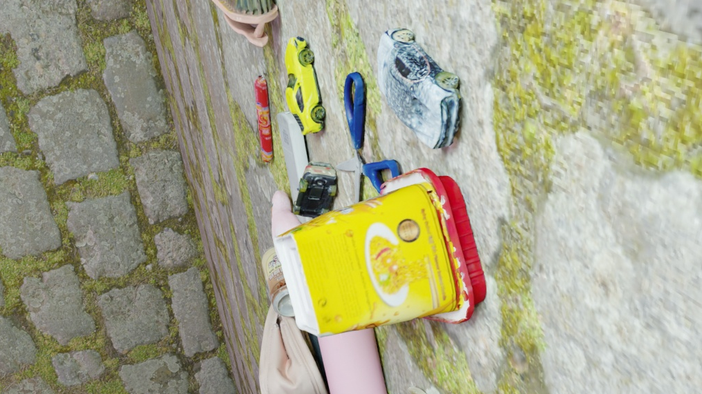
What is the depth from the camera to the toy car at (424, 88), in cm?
43.9
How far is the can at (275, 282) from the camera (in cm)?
98.8
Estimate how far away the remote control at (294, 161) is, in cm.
81.4
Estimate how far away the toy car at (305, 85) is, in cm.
69.2
